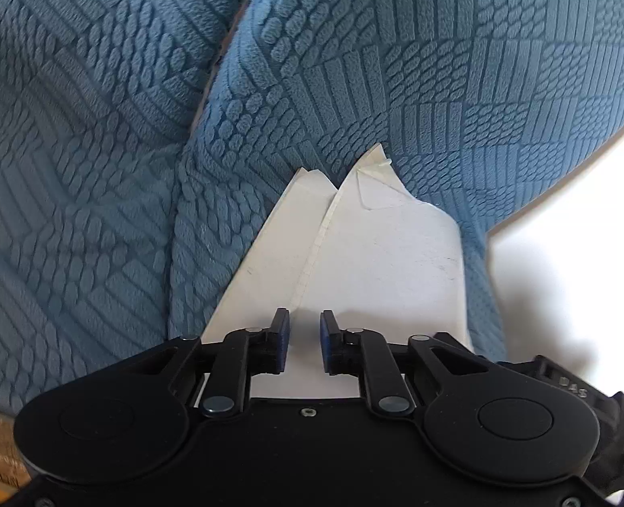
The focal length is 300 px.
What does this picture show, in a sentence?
A black two-fingered gripper is positioned in front of a creased, off-white, paper-like sheet lying against a blue textured fabric.

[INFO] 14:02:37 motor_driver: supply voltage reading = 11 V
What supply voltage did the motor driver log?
11 V

What distance separates the point at 172,109 from the point at 400,97 (metres)?
0.179

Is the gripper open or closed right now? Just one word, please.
Open

What's the depth to the blue textured cover at 107,192 (metres)?
0.178

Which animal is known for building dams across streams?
The beaver

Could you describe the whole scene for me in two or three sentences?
A patterned blue fabric fills most of the view, with a worn off-white sheet that looks like paper or card in the middle. A black gripper with two fingers reaches in from the bottom edge. There is a bright white area on the right and a bit of orange-brown in the lower left corner.

